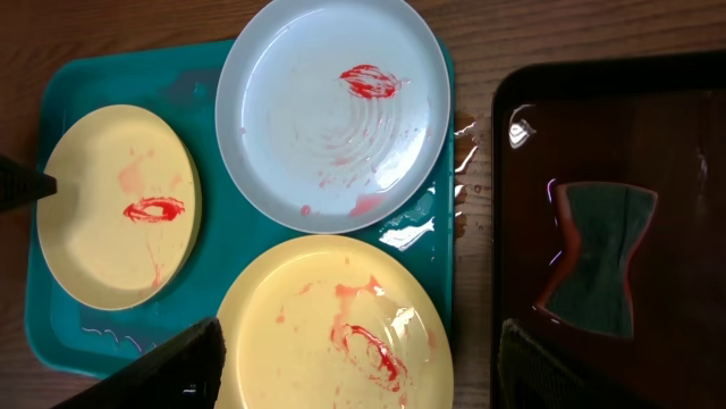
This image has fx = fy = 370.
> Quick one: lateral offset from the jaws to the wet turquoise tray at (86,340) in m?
left by 0.271 metres
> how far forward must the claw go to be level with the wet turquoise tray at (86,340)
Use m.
about 0.197 metres
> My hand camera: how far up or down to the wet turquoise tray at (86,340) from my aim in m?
down by 0.201 metres
